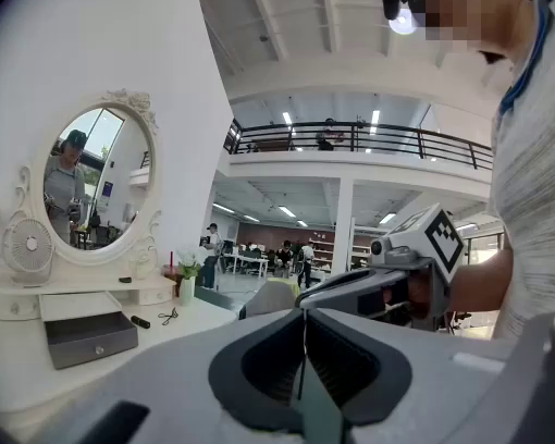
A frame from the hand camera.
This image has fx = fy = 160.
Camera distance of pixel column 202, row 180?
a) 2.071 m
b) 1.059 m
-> b)
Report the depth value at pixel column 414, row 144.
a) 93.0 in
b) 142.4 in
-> a)
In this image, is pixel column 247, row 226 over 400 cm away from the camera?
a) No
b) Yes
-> b)
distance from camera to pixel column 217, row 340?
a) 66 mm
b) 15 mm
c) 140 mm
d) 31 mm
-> a)
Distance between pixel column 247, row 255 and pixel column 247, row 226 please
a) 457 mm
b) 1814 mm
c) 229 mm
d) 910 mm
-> d)
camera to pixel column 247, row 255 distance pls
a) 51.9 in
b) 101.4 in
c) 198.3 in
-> c)
